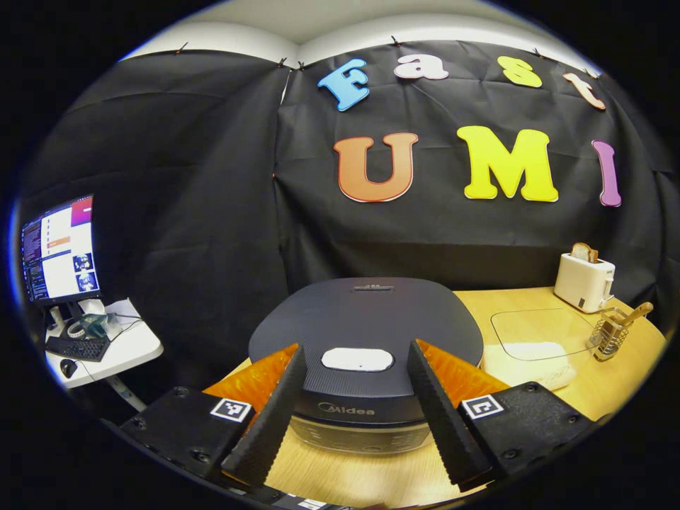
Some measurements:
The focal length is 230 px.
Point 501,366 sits twenty-six centimetres from the camera.
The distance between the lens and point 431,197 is sixty-five centimetres.
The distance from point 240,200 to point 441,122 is seventy-nine centimetres.
